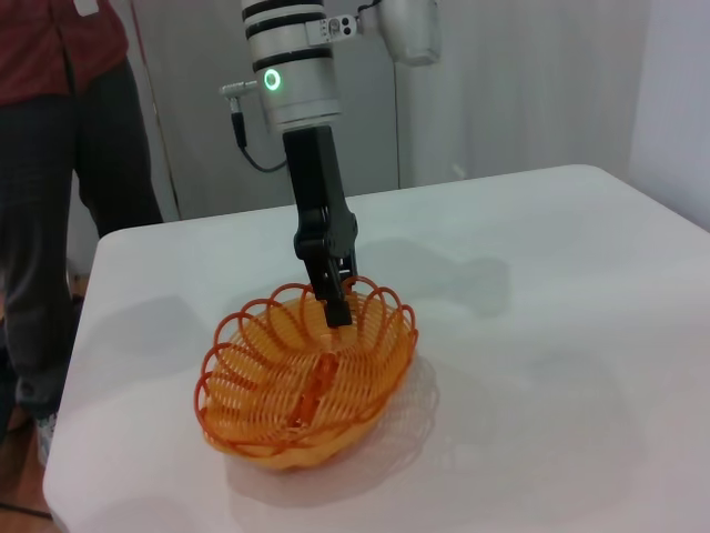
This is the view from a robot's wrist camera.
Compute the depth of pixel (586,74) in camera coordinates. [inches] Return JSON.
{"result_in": 35.2}
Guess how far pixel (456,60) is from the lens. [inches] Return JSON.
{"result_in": 52.6}
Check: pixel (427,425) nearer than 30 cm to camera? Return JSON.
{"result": false}
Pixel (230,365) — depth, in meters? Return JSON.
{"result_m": 0.483}
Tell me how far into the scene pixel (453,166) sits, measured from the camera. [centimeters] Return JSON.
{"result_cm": 147.1}
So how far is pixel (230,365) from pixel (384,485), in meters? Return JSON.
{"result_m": 0.144}
